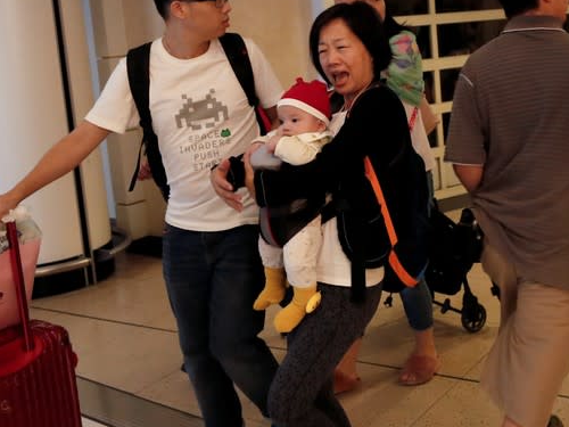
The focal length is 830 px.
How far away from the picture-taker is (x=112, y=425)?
339cm

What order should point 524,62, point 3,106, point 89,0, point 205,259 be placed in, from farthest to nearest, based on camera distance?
1. point 89,0
2. point 3,106
3. point 205,259
4. point 524,62

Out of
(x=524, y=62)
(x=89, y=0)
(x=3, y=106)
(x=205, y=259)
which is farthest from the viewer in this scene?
(x=89, y=0)

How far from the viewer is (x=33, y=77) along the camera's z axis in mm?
4972

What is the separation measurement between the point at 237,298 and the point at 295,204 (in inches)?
20.1

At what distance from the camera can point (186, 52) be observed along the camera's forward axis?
251 cm

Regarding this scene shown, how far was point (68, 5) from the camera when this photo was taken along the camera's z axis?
16.8 ft

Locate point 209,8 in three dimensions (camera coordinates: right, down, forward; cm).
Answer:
(-22, -60, 243)

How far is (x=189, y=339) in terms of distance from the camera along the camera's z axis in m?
2.65

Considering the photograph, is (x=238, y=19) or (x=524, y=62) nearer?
(x=524, y=62)

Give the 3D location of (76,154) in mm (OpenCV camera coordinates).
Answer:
(-629, -180, 2512)

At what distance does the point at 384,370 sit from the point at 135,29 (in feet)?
11.4

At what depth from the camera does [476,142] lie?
2169 millimetres

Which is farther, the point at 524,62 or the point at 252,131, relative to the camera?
the point at 252,131

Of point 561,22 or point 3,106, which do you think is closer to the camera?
point 561,22

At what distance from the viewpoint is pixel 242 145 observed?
257cm

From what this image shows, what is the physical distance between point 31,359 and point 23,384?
72mm

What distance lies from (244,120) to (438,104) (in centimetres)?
490

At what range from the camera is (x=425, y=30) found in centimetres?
703

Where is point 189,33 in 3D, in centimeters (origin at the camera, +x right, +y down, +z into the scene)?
(-28, -54, 245)

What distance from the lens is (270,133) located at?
2.25m

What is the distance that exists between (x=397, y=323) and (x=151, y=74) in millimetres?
2170

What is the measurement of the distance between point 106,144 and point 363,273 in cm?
457
